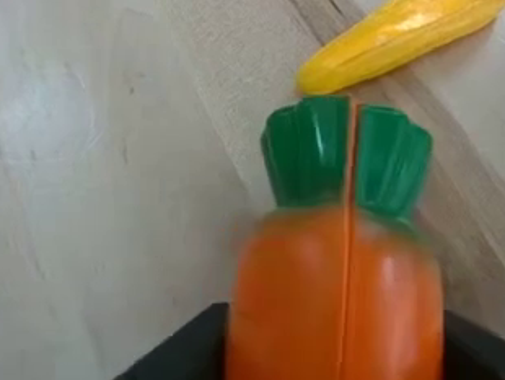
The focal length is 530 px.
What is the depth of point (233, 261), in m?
0.118
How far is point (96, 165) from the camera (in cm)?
12.4
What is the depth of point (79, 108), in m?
0.129
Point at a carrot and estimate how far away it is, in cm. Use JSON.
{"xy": [334, 322], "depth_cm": 7.5}
